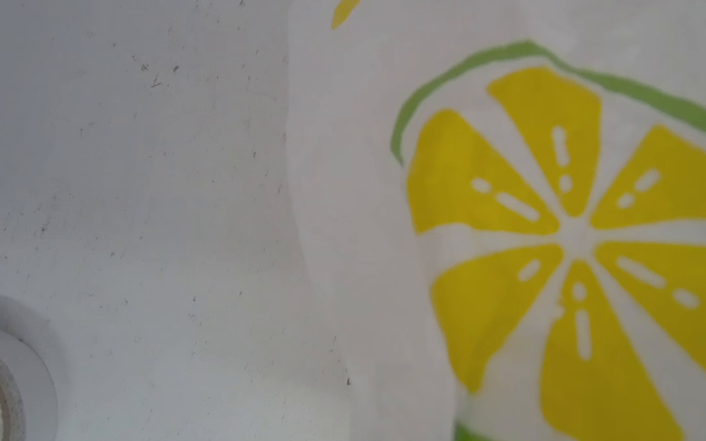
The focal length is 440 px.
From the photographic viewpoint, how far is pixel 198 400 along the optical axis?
233 mm

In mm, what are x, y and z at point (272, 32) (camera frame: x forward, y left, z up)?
(268, 44, 103)

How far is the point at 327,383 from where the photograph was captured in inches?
9.48

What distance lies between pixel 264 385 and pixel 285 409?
0.053 ft

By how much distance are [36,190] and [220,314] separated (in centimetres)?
10.5

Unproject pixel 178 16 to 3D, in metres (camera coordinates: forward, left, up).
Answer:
(0.262, 0.094, 0.106)

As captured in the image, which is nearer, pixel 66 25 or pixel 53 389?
pixel 53 389

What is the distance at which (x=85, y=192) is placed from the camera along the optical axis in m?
0.242

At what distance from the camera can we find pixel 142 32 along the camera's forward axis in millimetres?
258

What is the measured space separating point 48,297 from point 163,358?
59mm

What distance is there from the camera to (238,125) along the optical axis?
10.11 inches

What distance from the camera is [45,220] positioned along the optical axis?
9.38 inches

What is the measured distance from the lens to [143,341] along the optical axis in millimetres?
234

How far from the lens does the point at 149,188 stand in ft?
0.807

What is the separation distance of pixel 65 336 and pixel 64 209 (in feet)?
0.189

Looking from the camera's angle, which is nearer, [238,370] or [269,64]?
[238,370]

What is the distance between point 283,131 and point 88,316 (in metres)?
0.130

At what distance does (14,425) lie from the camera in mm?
200

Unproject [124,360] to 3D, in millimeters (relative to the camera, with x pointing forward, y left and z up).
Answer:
(232, 109, -65)
